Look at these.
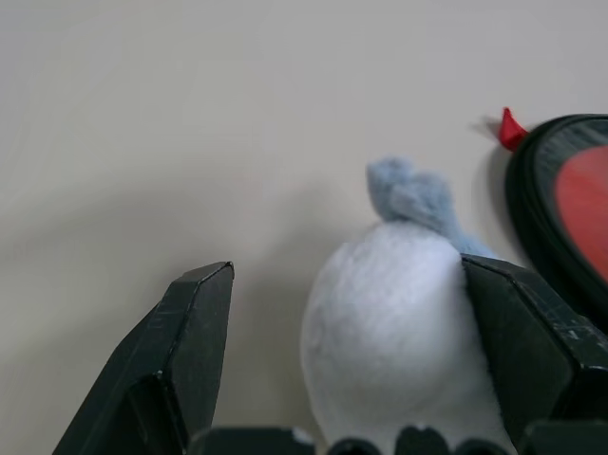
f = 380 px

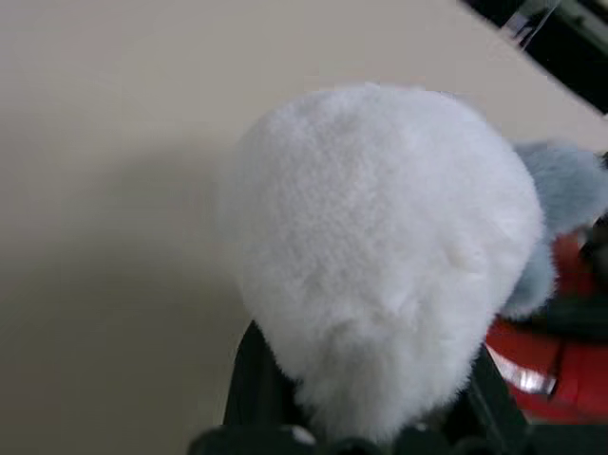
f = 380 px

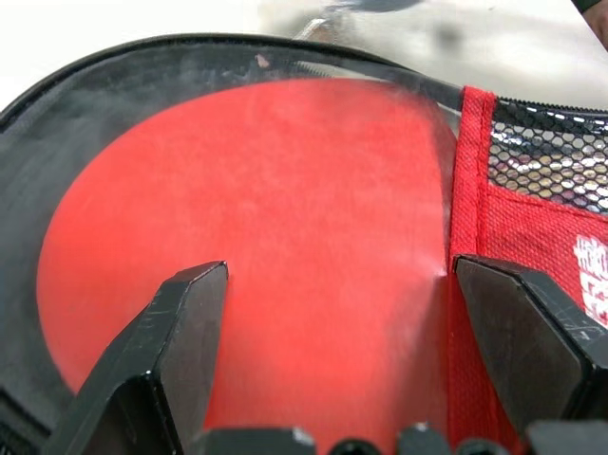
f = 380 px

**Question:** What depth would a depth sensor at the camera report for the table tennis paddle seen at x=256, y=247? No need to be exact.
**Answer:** 11 cm

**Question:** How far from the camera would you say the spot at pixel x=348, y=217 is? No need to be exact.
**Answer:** 12 cm

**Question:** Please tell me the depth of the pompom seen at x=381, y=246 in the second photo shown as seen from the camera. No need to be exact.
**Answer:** 6 cm

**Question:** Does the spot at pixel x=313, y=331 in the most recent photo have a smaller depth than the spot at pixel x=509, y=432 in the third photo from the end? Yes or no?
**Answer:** no

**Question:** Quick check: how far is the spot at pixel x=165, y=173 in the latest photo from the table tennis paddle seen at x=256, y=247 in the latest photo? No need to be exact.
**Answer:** 4 cm

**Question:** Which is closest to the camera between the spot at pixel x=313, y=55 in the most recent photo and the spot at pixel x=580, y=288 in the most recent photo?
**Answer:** the spot at pixel x=580, y=288 in the most recent photo

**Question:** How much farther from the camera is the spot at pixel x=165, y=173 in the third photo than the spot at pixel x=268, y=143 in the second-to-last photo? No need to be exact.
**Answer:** 6 cm

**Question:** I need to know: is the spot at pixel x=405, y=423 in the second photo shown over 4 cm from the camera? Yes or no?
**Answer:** yes

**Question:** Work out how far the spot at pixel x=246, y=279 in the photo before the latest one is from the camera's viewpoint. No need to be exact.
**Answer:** 6 cm

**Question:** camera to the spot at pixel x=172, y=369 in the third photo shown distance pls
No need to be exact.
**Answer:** 6 cm

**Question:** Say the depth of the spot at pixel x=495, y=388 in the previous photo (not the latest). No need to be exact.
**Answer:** 6 cm

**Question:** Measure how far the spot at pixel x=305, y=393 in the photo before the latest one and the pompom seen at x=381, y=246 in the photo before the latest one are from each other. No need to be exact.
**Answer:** 3 cm

